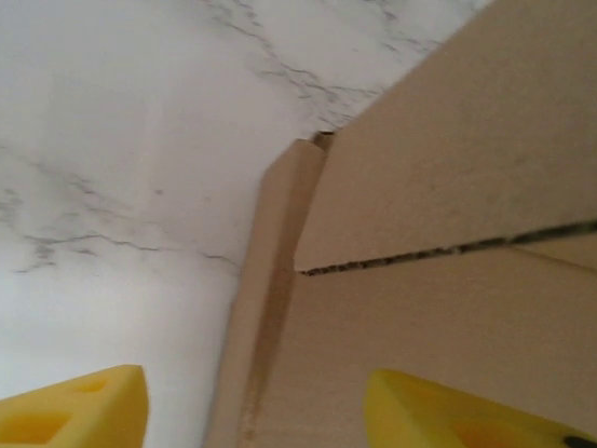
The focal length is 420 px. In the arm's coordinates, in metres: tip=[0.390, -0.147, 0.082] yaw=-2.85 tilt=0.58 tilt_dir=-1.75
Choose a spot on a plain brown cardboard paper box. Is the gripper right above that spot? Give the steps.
Plain brown cardboard paper box: pixel (498, 324)
Going straight down, the gripper lands at: (207, 333)
Offset right in the picture ≈ 0.129 m
Offset up in the picture ≈ -0.001 m
Picture right, in the arm's axes = (cos(yaw), sin(yaw)) = (cos(-2.85), sin(-2.85)) = (-0.958, -0.287)
Picture up, in the arm's axes = (-sin(yaw), cos(yaw)) = (0.287, -0.958)
Move = offset right × picture right + offset up × picture up = 0.129 × (-0.958, -0.287) + (-0.001) × (0.287, -0.958) = (-0.124, -0.036) m
New position = tip + move = (0.390, -0.147) + (-0.124, -0.036) = (0.266, -0.183) m
Distance to move = √((-0.124)² + (-0.036)²) = 0.129 m
Lined up (within 0.02 m)? 0.129 ≥ 0.02, so no
